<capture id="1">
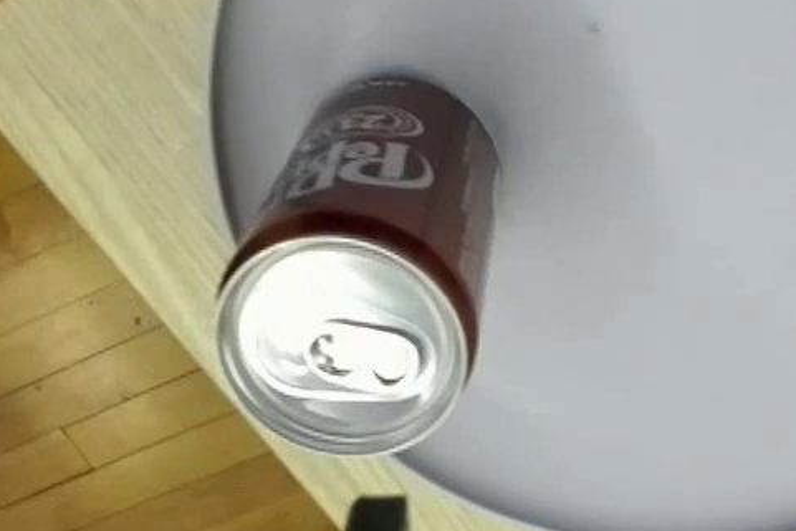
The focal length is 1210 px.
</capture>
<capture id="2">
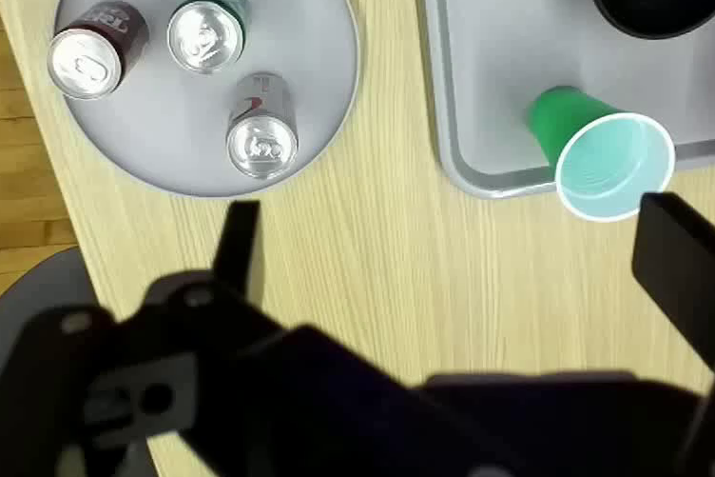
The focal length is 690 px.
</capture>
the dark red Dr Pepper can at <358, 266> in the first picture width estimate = 5.2 centimetres
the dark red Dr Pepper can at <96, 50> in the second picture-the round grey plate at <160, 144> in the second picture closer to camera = The dark red Dr Pepper can
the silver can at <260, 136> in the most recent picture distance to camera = 53.0 centimetres
